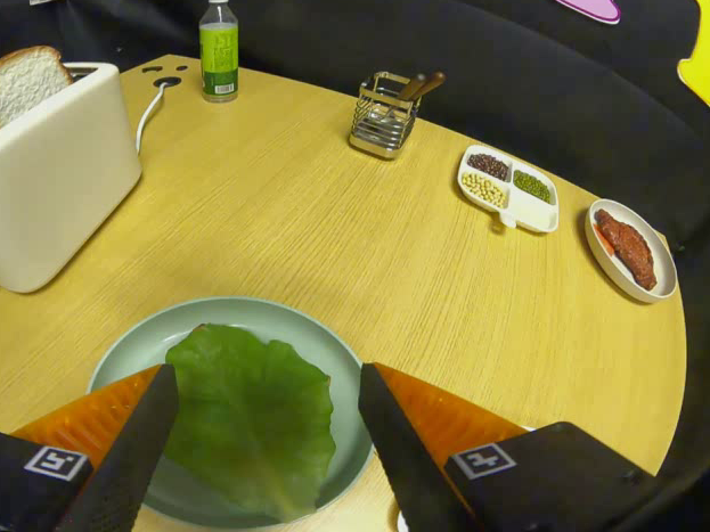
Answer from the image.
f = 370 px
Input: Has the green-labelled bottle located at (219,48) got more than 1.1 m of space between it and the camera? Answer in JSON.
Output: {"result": false}
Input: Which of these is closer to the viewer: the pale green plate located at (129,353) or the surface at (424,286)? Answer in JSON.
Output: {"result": "pale green plate located at (129,353)"}
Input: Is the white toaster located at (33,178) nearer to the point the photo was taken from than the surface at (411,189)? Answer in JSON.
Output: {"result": true}
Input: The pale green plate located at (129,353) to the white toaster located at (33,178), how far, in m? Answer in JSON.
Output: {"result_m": 0.176}
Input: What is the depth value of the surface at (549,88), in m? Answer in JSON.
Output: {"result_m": 0.508}
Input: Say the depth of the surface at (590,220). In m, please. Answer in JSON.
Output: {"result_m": 0.444}
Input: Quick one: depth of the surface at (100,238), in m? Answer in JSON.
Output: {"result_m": 0.319}
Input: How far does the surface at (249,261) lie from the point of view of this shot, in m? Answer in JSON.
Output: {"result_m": 0.348}
